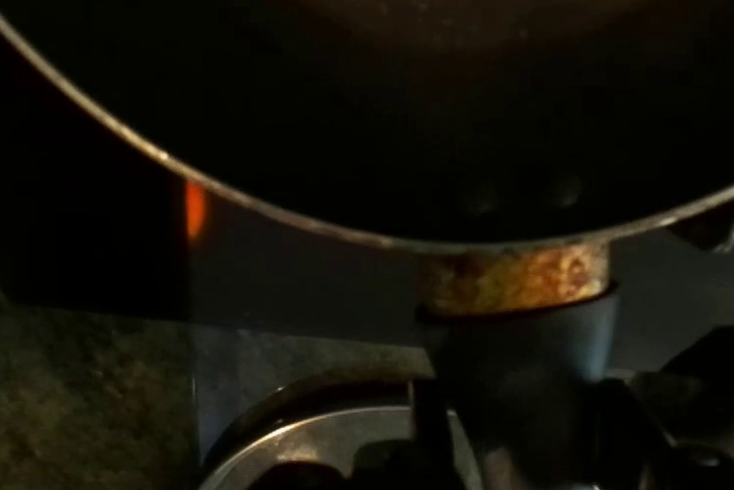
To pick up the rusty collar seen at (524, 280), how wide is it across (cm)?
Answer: 1.1 centimetres
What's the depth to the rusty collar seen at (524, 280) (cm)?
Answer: 13.8 centimetres
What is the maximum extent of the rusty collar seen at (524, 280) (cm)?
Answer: 3.6 centimetres
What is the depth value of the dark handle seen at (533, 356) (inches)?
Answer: 5.7 inches
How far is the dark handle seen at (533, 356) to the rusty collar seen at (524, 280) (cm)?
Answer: 1.6 centimetres
